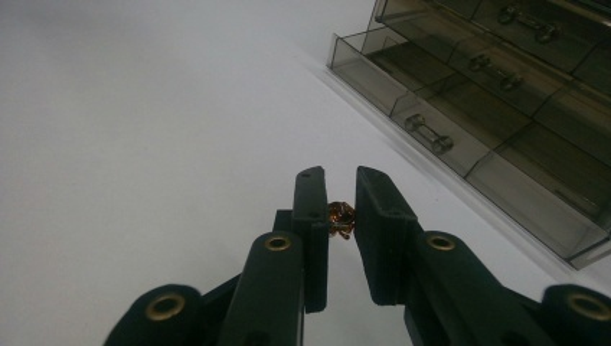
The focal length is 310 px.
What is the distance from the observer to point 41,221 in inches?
5.92

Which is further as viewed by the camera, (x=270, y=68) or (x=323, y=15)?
(x=323, y=15)

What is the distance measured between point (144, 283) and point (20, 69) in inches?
7.61

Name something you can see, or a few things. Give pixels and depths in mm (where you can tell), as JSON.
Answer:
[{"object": "small amber-gold trinket", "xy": [342, 216]}, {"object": "open drawer", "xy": [463, 137], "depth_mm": 198}]

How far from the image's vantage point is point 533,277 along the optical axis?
173 millimetres

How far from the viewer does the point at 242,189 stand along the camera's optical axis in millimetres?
181

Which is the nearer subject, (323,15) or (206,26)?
(206,26)

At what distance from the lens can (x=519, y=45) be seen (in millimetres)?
195

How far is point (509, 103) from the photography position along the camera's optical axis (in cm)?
21.4

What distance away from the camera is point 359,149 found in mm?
219

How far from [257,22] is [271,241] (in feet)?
1.001

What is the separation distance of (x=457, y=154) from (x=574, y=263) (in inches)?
3.39

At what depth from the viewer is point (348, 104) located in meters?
0.251

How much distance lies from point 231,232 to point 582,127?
8.52 inches

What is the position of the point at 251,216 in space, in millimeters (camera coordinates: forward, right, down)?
(170, -29, 24)

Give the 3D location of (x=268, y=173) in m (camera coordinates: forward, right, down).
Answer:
(0.192, -0.022, 0.001)

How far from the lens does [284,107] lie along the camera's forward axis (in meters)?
0.236

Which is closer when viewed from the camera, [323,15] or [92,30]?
[92,30]
